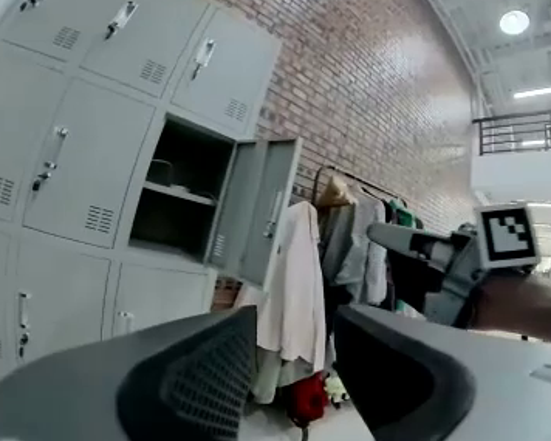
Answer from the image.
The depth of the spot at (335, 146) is 1564 millimetres.
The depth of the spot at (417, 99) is 2226 millimetres.
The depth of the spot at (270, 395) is 920 millimetres.
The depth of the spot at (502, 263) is 161 millimetres.
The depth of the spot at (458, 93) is 3213 millimetres.
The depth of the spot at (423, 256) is 228 millimetres.
